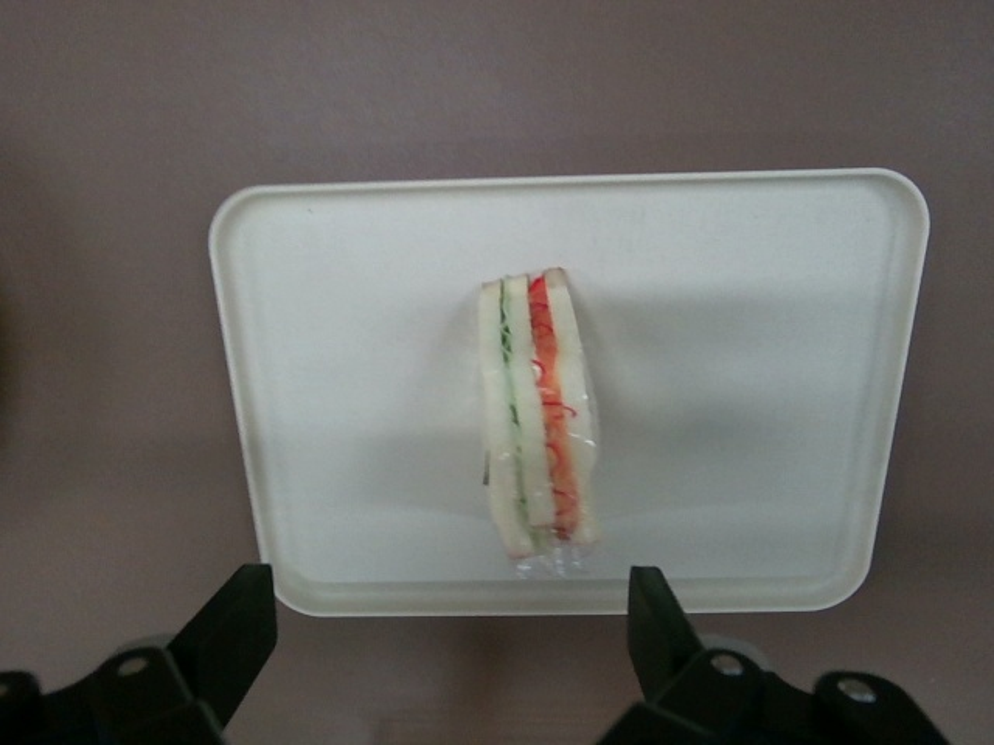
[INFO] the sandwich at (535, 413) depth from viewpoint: 28.7 centimeters
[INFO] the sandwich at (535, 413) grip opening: 5.3 centimeters
